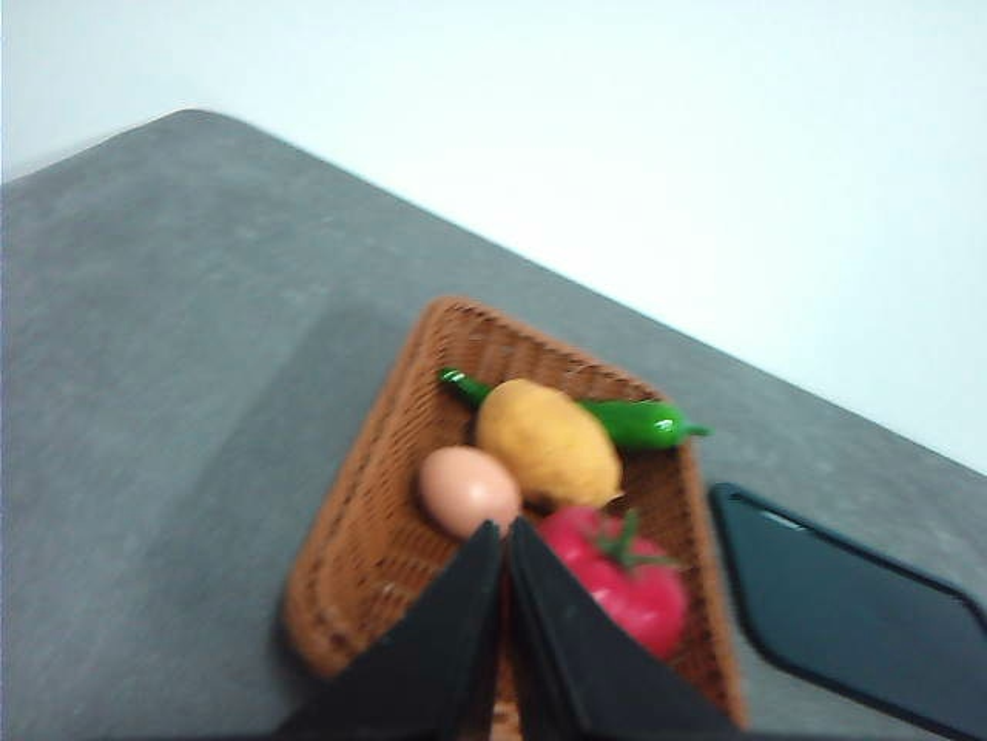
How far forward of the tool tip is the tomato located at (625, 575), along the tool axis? 151mm in the pointing direction.
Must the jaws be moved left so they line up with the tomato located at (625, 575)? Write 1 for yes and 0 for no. 0
